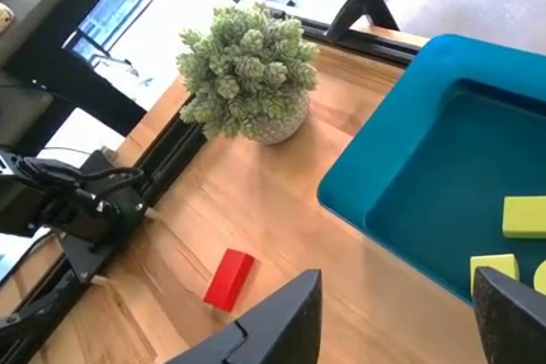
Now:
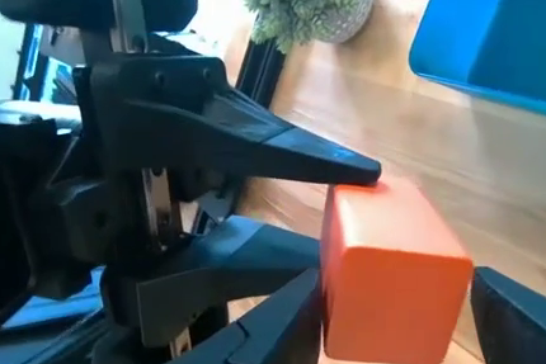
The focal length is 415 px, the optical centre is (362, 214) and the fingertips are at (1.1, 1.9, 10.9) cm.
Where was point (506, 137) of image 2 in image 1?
[386, 279]
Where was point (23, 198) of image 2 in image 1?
out of view
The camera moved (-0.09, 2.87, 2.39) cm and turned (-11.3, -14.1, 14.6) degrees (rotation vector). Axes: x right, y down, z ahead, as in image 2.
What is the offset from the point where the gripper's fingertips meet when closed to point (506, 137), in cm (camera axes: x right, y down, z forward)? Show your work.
Match in image 1: (386, 279)
Lens distortion: small
Corrected for the turn = (386, 279) rotated by (11.3, 14.1, -14.6) degrees = (497, 176)
Shift in y = 176 − 137 = 39 px
Pixels from centre = 176 − 214 = -38 px
Depth = (focal length × move down − pixels from centre × move ahead) / shift = (415 × 2.87 − (-38) × 2.39) / 39 = (1191.05 − (-90.82)) / 39 = 1281.87 / 39 = 32.9 cm
Right of the camera = (x − centre x) × depth / focal length = (506 − 362) × 32.9 / 415 = 11.4 cm
Down from the camera = (y − centre y) × depth / focal length = (137 − 214) × 32.9 / 415 = -6.1 cm
Offset = (right, down, depth) − fingertips = (11.4, -6.1, 32.9) − (1.1, 1.9, 10.9) = (10.3, -8.0, 22.0) cm
Would closing now pinch that exact spot? no
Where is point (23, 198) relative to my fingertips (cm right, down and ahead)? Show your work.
Match in image 1: out of view, so can't triangulate
Estimated depth ≈ 13.4 cm
Right of the camera ≈ -11.1 cm
Down from the camera ≈ -0.5 cm
Offset = (right, down, depth) − fingertips = (-11.1, -0.5, 13.4) − (1.1, 1.9, 10.9) = (-12.2, -2.4, 2.5) cm
Would closing now pinch that exact spot? no
